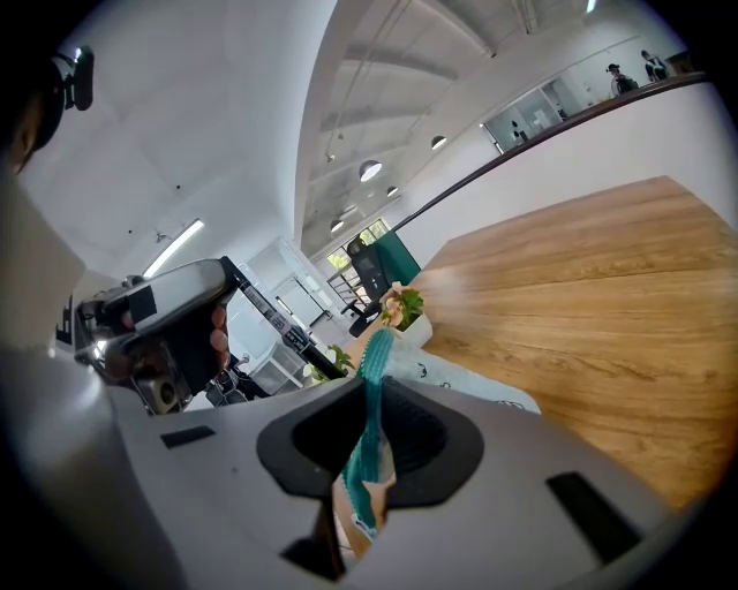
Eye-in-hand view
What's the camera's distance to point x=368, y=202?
19ft.
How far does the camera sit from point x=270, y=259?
12ft.
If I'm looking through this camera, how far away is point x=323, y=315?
14ft.
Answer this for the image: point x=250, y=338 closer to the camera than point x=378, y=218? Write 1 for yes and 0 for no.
1
